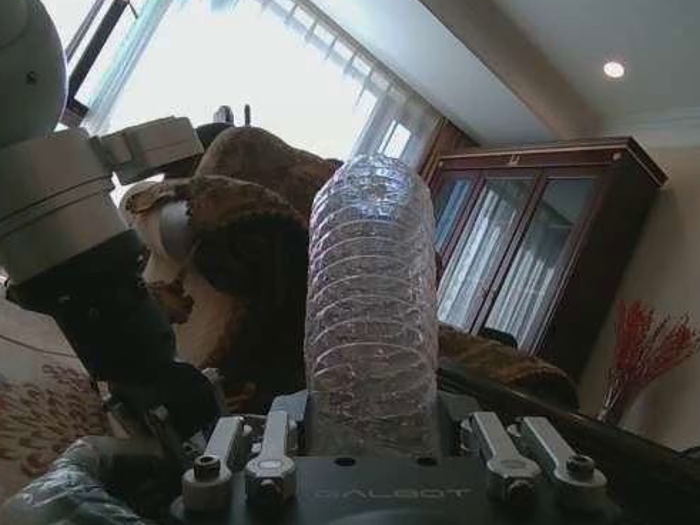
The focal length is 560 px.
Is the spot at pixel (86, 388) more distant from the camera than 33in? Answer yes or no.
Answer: Yes
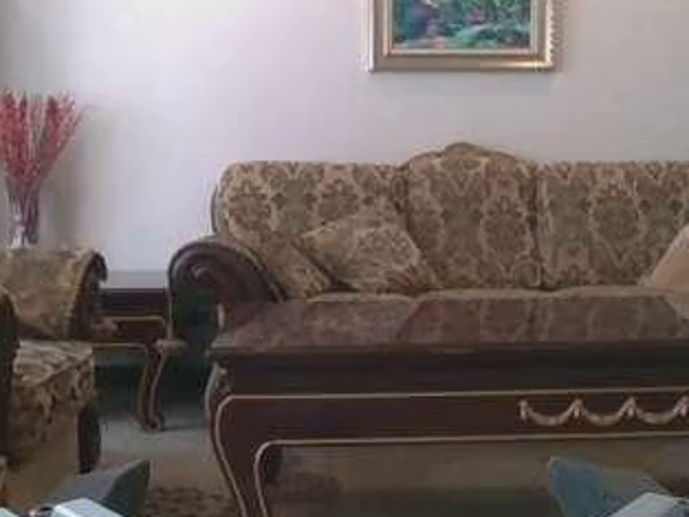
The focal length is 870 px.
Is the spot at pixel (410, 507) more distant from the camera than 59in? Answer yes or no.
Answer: Yes
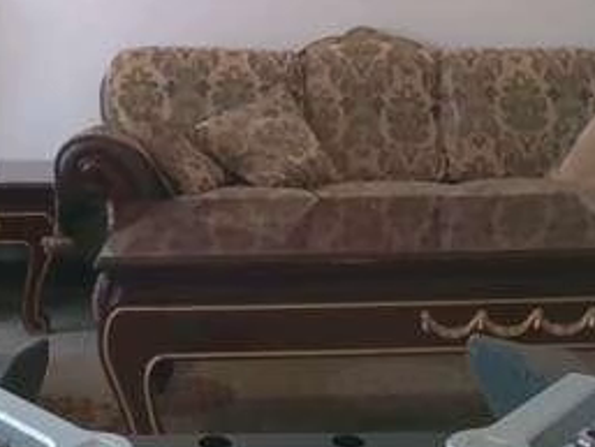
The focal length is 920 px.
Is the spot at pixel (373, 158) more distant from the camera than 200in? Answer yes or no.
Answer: No
